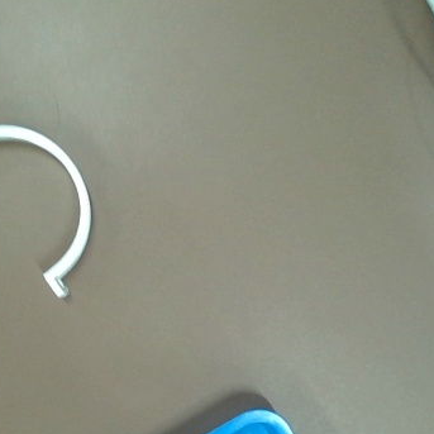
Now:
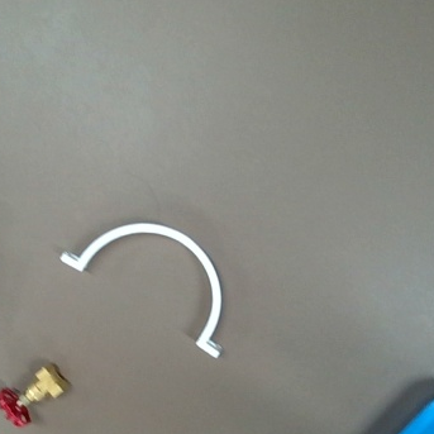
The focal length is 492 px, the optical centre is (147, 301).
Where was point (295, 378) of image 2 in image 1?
[130, 348]
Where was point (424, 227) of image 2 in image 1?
[295, 245]
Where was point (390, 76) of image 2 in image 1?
[313, 93]
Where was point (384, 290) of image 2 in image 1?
[240, 291]
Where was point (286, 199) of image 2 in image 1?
[182, 168]
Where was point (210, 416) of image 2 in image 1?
[33, 359]
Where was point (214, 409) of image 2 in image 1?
[40, 352]
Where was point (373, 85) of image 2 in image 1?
[296, 95]
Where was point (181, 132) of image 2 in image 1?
[107, 61]
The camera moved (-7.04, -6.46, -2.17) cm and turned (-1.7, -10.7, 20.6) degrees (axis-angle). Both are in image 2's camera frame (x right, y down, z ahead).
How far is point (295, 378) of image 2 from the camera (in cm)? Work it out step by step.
Match in image 1: (130, 348)
Lens distortion: small
Corrected for the turn = (130, 348) rotated by (1.7, 10.7, -20.6) degrees = (236, 321)
Shift in x = 236 - 295 = -59 px
Pixels from centre = 236 - 147 = 89 px
Depth = (focal length * move right - pixels from centre * move ahead) / shift = (492 * (-7.04) - 89 * (-2.17)) / (-59) = (-3463.68 - (-193.13)) / (-59) = -3270.55 / (-59) = 55.4 cm
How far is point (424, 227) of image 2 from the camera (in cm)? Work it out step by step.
Match in image 1: (295, 245)
Lens distortion: small
Corrected for the turn = (295, 245) rotated by (1.7, 10.7, -20.6) degrees = (366, 156)
Shift in y = 156 - 227 = -71 px
Pixels from centre = 156 - 301 = -145 px
Depth = (focal length * move down - pixels from centre * move ahead) / shift = (492 * (-6.46) - (-145) * (-2.17)) / (-71) = (-3178.32 - 314.65) / (-71) = -3492.97 / (-71) = 49.2 cm
